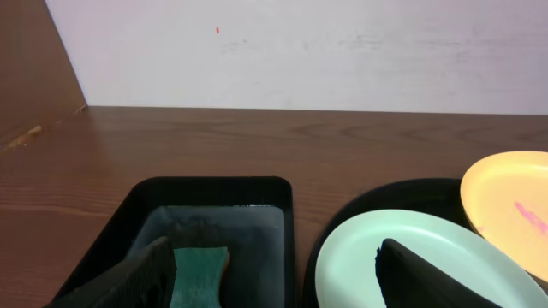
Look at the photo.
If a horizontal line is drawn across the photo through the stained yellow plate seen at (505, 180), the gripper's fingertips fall below it.
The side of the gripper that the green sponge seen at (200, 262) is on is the left.
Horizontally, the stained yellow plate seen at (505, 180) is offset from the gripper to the right.
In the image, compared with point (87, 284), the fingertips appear higher.
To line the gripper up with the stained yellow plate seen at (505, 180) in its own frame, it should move 11.0 inches right and 4.1 inches down.
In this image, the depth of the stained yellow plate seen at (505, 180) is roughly 13.3 inches.
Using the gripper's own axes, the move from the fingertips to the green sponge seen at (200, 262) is 2.7 inches left, 4.9 inches down and 4.4 inches forward.
